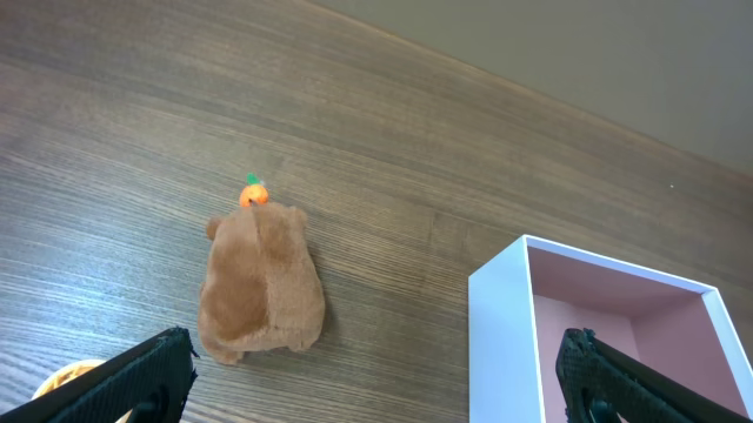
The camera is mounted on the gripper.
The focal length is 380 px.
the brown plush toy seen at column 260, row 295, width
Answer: Close to 6.9cm.
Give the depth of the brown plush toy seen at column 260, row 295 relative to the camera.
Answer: The brown plush toy seen at column 260, row 295 sits about 22.1cm away.
